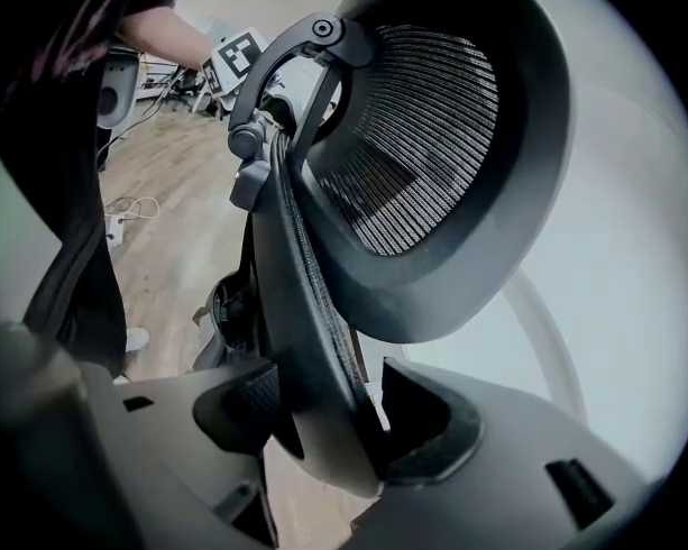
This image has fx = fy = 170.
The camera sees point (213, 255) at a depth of 41.5 inches.
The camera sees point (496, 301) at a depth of 37.2 inches.
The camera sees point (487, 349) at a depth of 35.0 inches.
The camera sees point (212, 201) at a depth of 50.2 inches.
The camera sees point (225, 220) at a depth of 50.6 inches.
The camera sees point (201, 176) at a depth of 51.0 inches.
